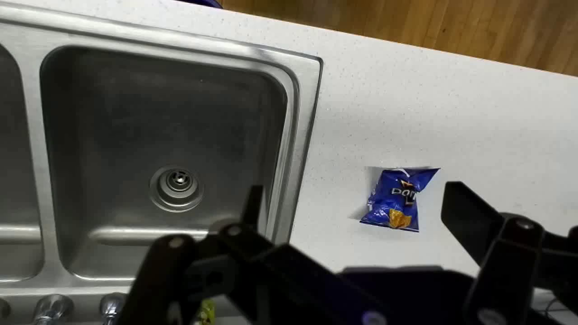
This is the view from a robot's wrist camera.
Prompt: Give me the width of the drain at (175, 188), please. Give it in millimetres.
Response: 111

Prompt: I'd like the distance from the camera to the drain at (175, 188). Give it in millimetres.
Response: 739

